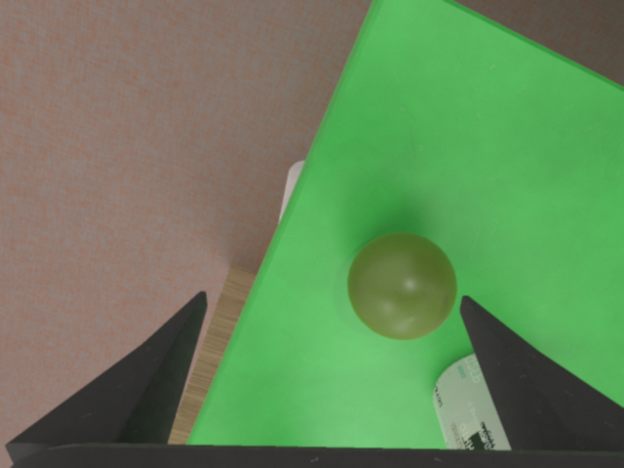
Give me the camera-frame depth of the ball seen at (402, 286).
188 mm
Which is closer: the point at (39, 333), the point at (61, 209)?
the point at (61, 209)
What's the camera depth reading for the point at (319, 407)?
296 mm
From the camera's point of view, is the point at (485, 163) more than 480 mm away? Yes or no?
no
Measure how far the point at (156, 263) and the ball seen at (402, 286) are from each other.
1123 mm
